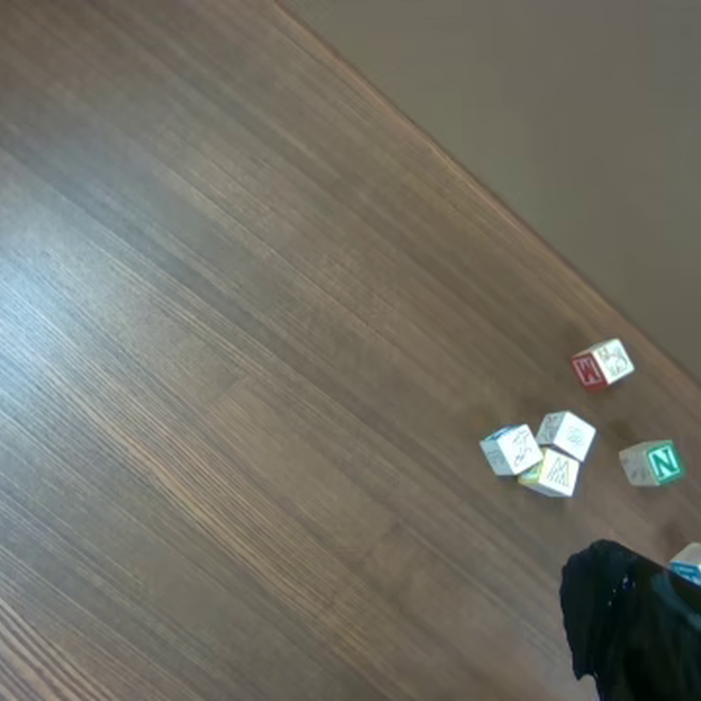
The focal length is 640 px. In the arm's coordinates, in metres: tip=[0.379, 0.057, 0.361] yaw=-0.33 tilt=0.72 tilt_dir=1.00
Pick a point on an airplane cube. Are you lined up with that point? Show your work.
Airplane cube: pixel (511, 446)
Spot straight below the gripper: (165, 518)
Offset right in the picture ≈ 0.261 m
Offset up in the picture ≈ 0.057 m
Picture right, in the arm's axes = (cos(yaw), sin(yaw)) = (cos(-0.33), sin(-0.33)) = (0.946, -0.324)
Picture up, in the arm's axes = (-sin(yaw), cos(yaw)) = (0.324, 0.946)
Move = offset right × picture right + offset up × picture up = 0.261 × (0.946, -0.324) + 0.057 × (0.324, 0.946) = (0.265, -0.031) m
Target = tip + move = (0.379, 0.057) + (0.265, -0.031) = (0.644, 0.026) m
Length of the move = √(0.265² + (-0.031)²) = 0.267 m
Lined up (within 0.02 m)? 0.267 ≥ 0.02, so no
